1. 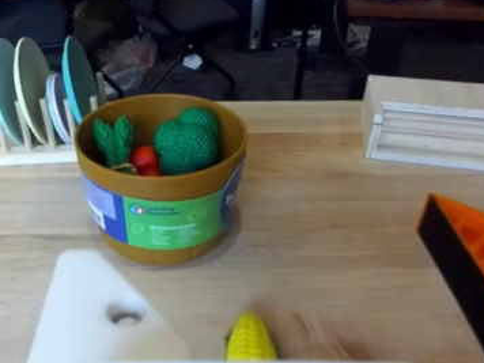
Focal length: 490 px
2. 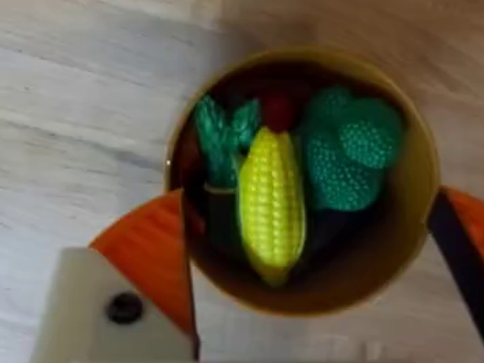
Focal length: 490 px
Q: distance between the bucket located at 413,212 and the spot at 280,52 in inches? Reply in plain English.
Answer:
approx 4.3 inches
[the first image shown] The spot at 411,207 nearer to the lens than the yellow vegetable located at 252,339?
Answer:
No
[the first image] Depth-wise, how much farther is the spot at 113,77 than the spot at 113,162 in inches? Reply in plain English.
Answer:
About 93.3 inches further away.
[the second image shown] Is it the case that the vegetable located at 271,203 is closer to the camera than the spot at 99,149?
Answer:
Yes
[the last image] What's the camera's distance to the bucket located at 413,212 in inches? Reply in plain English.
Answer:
That's 10.7 inches.
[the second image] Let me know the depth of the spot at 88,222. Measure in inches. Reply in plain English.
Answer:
It's roughly 13.1 inches from the lens.
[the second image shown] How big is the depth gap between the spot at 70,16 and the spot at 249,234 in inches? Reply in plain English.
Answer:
About 2.8 inches.
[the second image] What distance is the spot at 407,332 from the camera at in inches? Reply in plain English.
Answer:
Close to 14.7 inches.
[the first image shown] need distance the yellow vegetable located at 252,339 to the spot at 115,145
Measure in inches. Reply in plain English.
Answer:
Around 7.5 inches, point to point.
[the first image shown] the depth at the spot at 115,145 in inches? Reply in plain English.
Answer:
15.9 inches, roughly.
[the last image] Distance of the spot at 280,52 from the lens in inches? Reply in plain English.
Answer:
Depth: 9.6 inches.
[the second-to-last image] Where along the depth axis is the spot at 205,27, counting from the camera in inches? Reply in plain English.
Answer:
Looks like 96.9 inches.
